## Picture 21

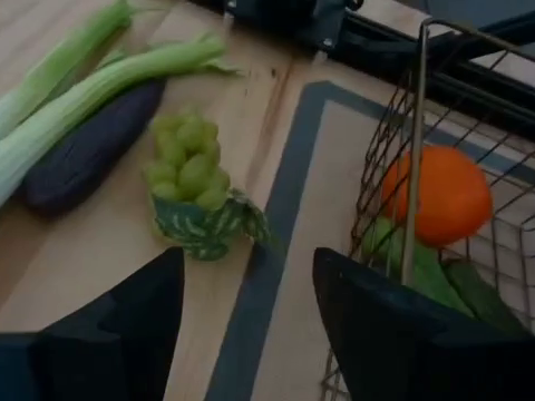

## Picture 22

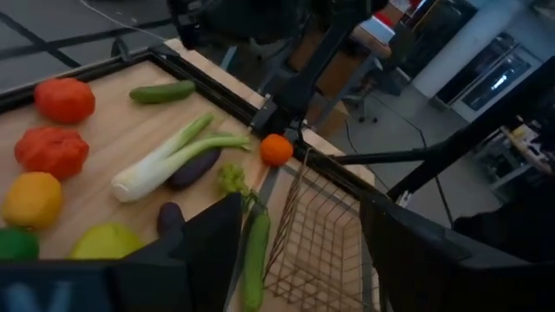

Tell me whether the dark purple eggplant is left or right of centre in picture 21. Left.
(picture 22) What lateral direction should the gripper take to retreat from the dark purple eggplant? Right.
